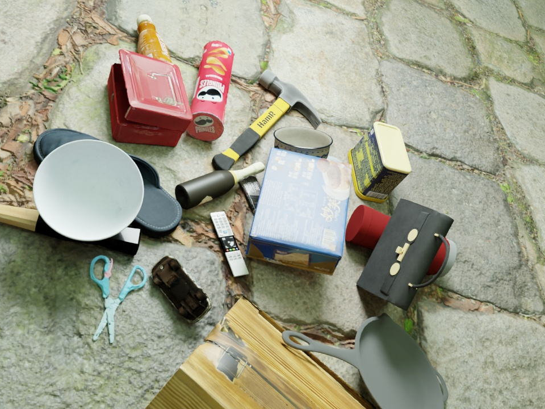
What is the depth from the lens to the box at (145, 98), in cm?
95.2
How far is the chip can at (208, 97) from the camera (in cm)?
104.6
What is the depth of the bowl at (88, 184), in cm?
74.4
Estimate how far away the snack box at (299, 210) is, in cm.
91.3
